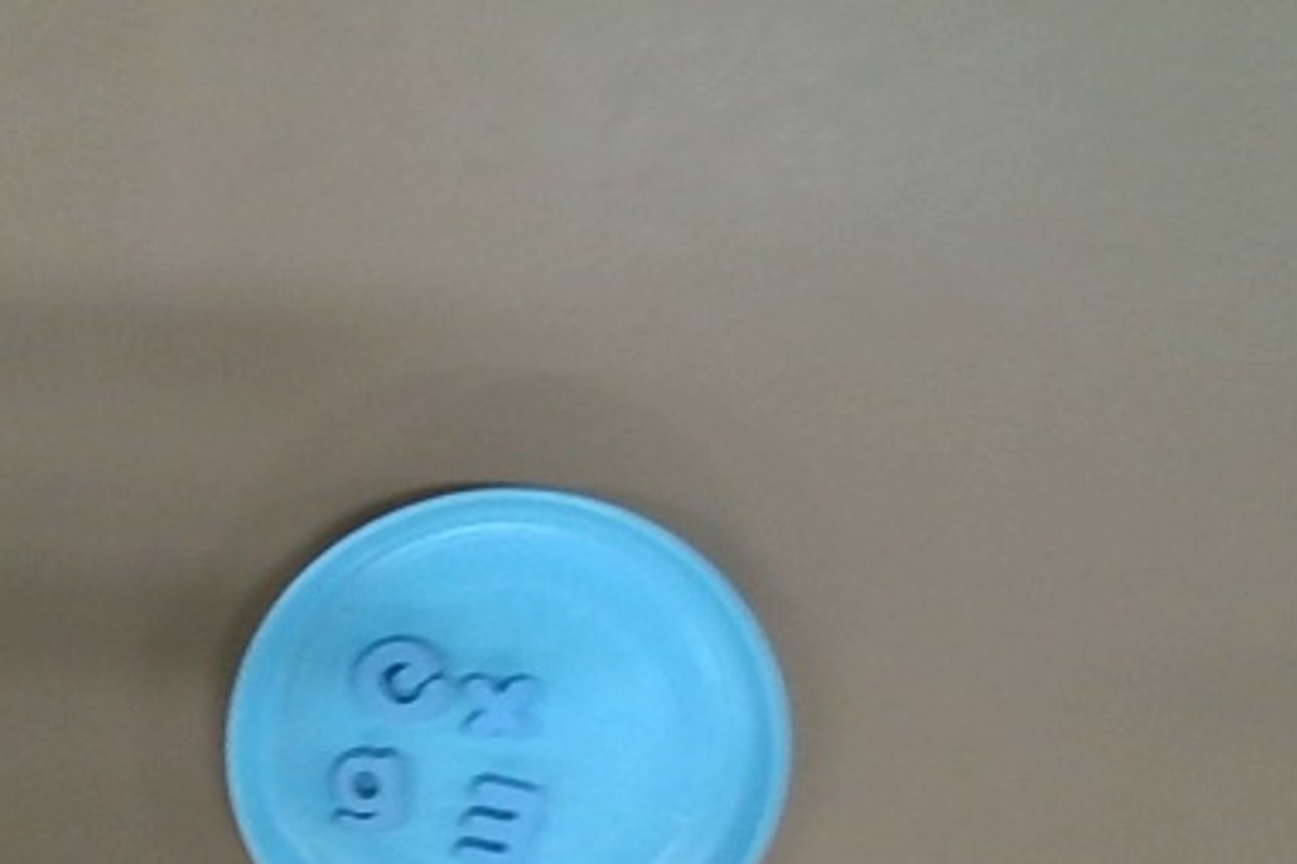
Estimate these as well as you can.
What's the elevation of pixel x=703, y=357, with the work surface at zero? about 0.0 centimeters
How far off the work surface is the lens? about 45.6 centimeters
